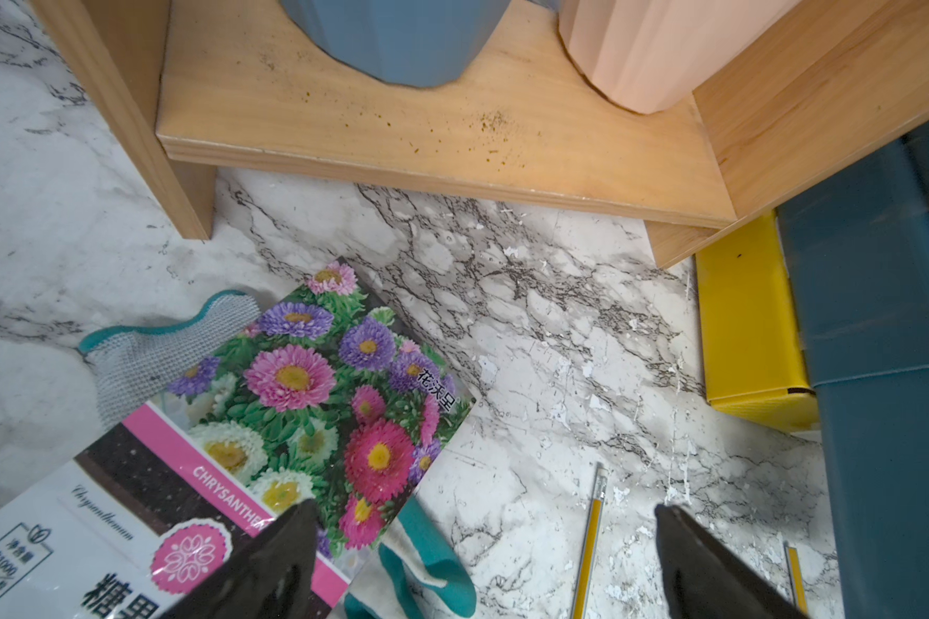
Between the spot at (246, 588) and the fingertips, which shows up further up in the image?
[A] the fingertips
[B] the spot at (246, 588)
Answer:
[A]
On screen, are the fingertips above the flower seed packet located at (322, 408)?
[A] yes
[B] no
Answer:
[B]
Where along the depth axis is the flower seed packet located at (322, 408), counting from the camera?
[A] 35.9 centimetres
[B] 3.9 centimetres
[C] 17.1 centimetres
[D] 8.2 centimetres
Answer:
[C]
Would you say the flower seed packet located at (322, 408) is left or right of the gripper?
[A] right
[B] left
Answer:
[B]
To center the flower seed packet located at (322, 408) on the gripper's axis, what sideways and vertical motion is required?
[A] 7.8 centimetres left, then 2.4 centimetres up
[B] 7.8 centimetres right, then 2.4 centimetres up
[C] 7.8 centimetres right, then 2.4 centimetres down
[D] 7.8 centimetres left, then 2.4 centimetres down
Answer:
[D]
